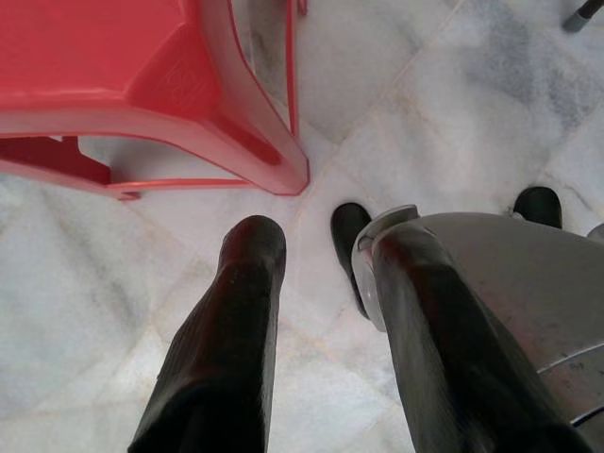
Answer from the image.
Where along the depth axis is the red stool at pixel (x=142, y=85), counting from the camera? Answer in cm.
Roughly 19.0cm

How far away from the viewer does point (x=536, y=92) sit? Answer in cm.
Roughly 60.0cm

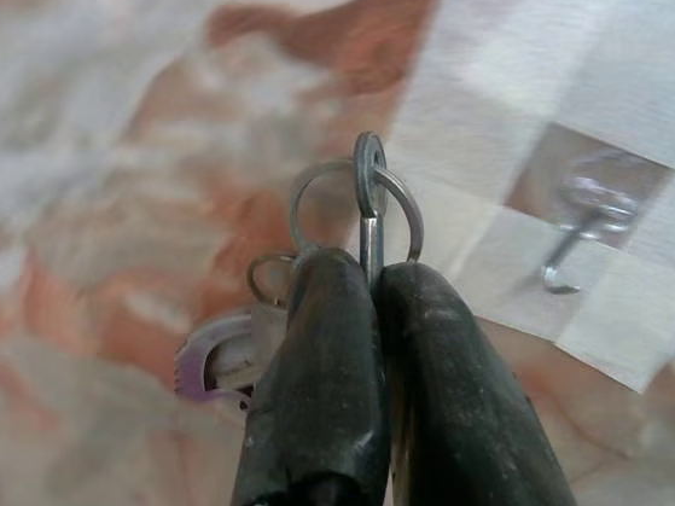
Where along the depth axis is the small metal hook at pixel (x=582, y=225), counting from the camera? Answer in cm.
Roughly 13.1cm

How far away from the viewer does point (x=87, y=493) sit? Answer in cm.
Roughly 22.5cm

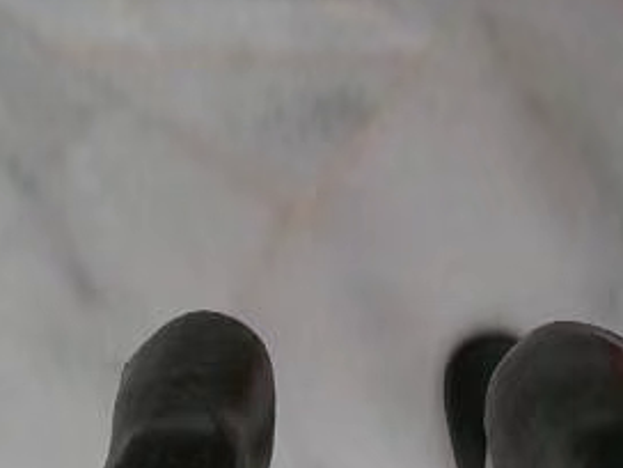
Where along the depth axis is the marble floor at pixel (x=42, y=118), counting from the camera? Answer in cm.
Roughly 64.1cm

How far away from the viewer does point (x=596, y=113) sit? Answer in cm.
Roughly 61.6cm

